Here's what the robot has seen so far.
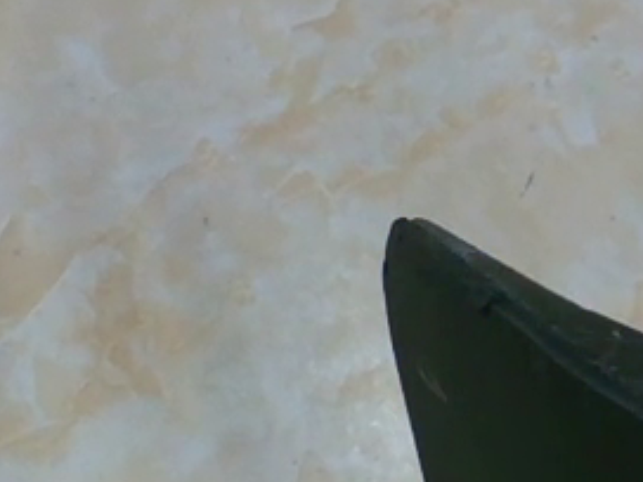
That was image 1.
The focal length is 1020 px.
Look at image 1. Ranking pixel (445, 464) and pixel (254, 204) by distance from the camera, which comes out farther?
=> pixel (254, 204)
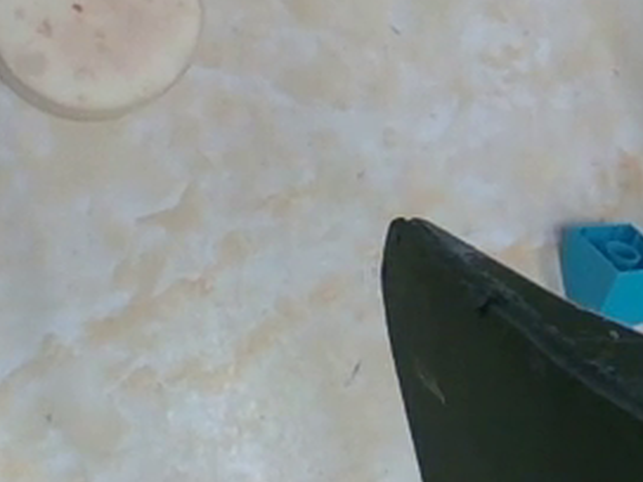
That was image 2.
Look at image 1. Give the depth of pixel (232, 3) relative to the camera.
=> approximately 36.7 cm
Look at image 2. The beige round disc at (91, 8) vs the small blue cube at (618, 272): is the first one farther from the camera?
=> no
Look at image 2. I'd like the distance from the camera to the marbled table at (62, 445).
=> approximately 35.7 cm
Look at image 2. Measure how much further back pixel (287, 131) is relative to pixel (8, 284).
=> approximately 6.1 cm
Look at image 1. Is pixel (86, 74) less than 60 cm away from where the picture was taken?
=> yes
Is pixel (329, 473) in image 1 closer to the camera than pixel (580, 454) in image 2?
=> no
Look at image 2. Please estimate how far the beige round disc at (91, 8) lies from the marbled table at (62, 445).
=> approximately 16.0 cm
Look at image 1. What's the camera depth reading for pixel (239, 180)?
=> approximately 35.9 cm
